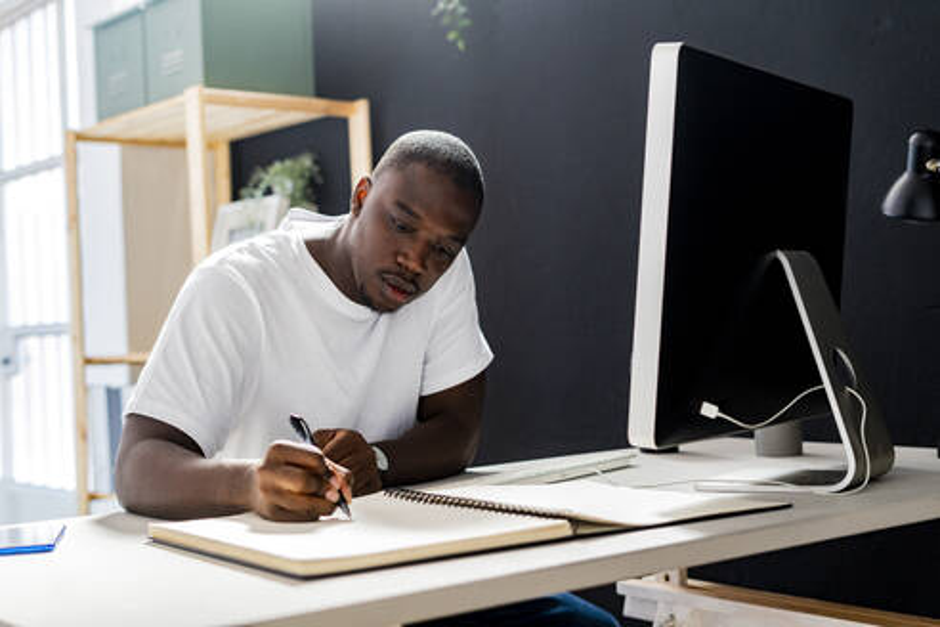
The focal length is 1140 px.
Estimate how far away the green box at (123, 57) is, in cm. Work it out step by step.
Opposite edges: (118, 14), (121, 113)
Physical size: about 31.8 cm
Apparent size = sqrt((121 - 118)^2 + (113 - 14)^2) = 99 px
Depth = focal length * physical size / apparent size = 1140 * 31.8 / 99 = 366.2 cm
